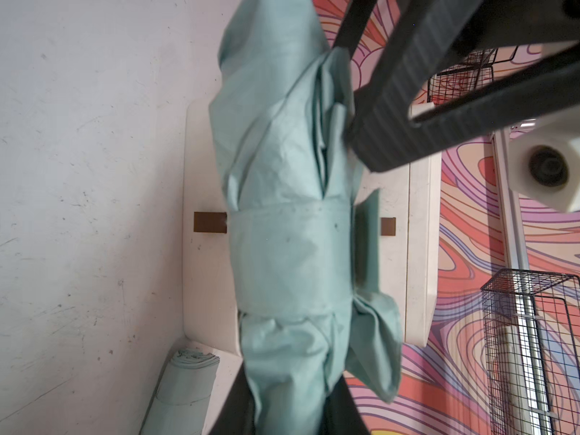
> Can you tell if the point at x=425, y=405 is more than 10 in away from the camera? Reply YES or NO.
YES
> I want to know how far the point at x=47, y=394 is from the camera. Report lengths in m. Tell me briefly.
The depth of the point at x=47, y=394 is 0.173 m.
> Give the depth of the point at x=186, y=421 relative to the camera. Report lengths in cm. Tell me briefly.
Measured from the camera, the point at x=186, y=421 is 24.2 cm away.
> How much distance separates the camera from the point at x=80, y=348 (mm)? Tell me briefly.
The distance from the camera to the point at x=80, y=348 is 190 mm.
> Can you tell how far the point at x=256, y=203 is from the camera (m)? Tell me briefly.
The estimated depth of the point at x=256, y=203 from the camera is 0.066 m.
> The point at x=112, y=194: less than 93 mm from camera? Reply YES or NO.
NO
